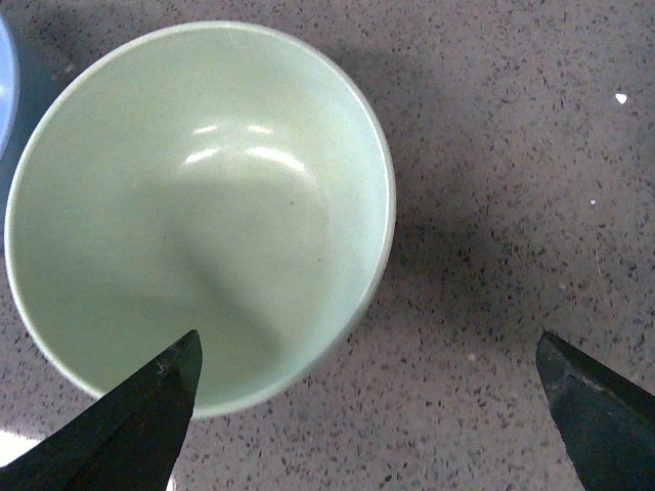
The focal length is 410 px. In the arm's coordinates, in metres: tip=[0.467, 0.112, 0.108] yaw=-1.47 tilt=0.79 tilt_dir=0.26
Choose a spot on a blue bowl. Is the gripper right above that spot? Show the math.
Blue bowl: pixel (28, 92)
Going straight down, the gripper lands at: (372, 348)
Error right in the picture ≈ -0.132 m
Error up in the picture ≈ 0.096 m
Picture right, in the arm's axes = (cos(yaw), sin(yaw)) = (cos(-1.47), sin(-1.47)) = (0.101, -0.995)
Picture up, in the arm's axes = (-sin(yaw), cos(yaw)) = (0.995, 0.101)
Move = error right × picture right + error up × picture up = -0.132 × (0.101, -0.995) + 0.096 × (0.995, 0.101) = (0.082, 0.141) m
Target = tip + move = (0.467, 0.112) + (0.082, 0.141) = (0.549, 0.253) m
Length of the move = √(0.082² + 0.141²) = 0.163 m
Lined up (within 0.02 m)? 0.163 ≥ 0.02, so no
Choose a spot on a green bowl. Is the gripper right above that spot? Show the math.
Green bowl: pixel (203, 188)
Going straight down, the gripper lands at: (372, 348)
Error right in the picture ≈ -0.078 m
Error up in the picture ≈ 0.072 m
Picture right, in the arm's axes = (cos(yaw), sin(yaw)) = (cos(-1.47), sin(-1.47)) = (0.101, -0.995)
Picture up, in the arm's axes = (-sin(yaw), cos(yaw)) = (0.995, 0.101)
Move = error right × picture right + error up × picture up = -0.078 × (0.101, -0.995) + 0.072 × (0.995, 0.101) = (0.064, 0.085) m
Target = tip + move = (0.467, 0.112) + (0.064, 0.085) = (0.531, 0.197) m
Length of the move = √(0.064² + 0.085²) = 0.106 m
Lined up (within 0.02 m)? 0.106 ≥ 0.02, so no
